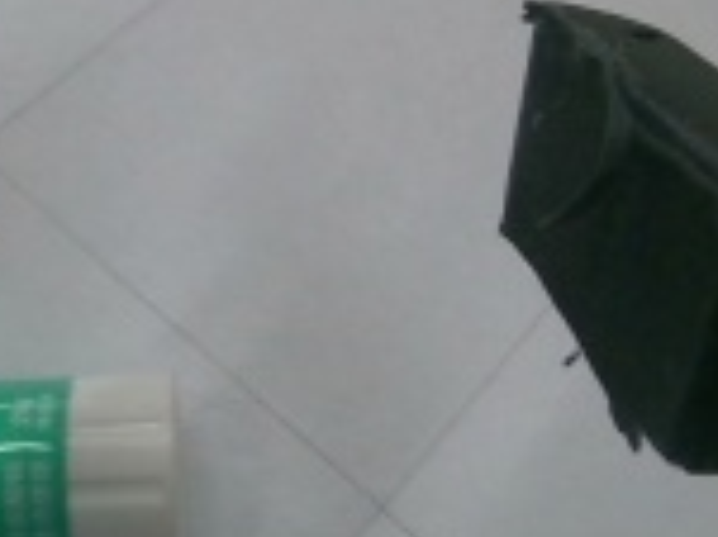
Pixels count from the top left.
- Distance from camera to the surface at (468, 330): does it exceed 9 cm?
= Yes
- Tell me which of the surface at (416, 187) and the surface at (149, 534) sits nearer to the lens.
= surface at (149, 534)
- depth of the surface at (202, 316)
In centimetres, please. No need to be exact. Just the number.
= 17
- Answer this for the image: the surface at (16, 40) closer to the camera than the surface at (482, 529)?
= No
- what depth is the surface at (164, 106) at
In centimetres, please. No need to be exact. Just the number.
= 18
